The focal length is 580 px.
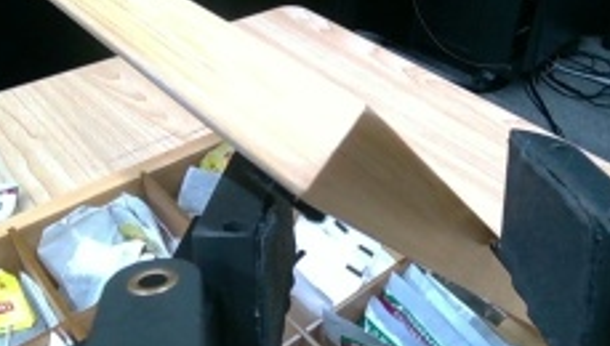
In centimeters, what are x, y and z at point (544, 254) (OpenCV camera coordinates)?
(3.5, 1.2, 8.2)

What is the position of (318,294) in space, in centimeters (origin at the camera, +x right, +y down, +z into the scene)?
(0.7, 5.5, 27.0)

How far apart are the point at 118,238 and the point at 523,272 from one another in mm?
251

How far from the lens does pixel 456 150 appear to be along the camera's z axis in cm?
47.3

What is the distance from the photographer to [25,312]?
27.6 cm

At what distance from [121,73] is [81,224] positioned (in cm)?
28.7

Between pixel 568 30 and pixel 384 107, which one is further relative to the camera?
pixel 568 30

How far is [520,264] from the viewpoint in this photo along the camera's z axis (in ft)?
0.30

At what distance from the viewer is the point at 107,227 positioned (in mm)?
306

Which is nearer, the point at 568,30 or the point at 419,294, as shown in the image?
the point at 419,294

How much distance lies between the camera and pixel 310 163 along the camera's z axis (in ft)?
0.22

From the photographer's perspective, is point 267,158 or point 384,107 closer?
point 267,158

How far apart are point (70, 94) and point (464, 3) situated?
1.39 metres

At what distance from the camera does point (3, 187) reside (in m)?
0.42

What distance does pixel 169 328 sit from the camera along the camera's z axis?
6.2 cm

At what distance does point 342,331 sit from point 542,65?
184.5 cm

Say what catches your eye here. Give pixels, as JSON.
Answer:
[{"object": "raised wooden lid", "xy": [187, 49]}]

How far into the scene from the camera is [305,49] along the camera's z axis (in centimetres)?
60.6
